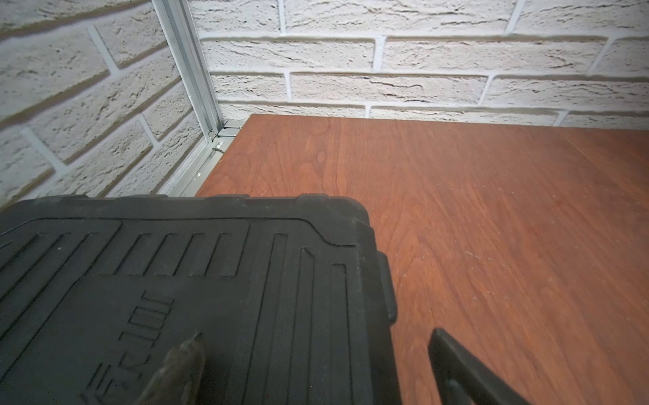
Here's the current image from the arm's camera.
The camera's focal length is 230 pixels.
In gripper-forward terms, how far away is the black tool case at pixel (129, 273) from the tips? 3.6 centimetres
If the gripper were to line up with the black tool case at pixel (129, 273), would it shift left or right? left
